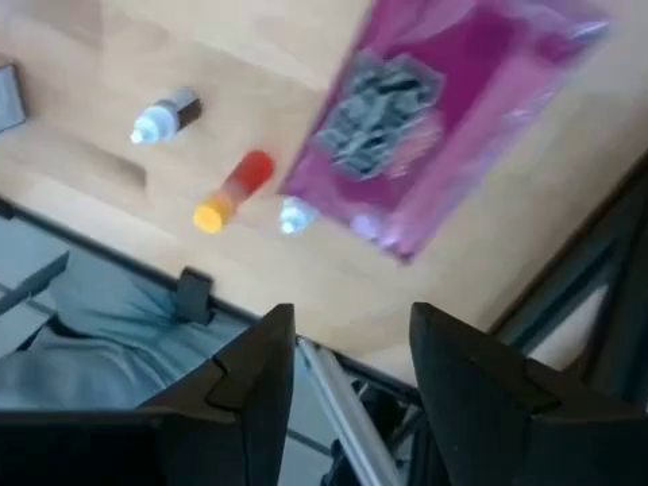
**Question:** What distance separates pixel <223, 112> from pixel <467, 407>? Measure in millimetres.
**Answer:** Approximately 222 millimetres.

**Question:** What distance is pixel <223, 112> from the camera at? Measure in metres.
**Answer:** 0.25 metres from the camera.

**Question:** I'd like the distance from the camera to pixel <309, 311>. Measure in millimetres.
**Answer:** It's about 329 millimetres away.

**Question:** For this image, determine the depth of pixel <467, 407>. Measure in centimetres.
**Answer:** Looks like 8 centimetres.

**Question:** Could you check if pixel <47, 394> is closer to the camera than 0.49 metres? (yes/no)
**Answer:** no

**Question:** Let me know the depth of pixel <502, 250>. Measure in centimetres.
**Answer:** It's roughly 25 centimetres from the lens.

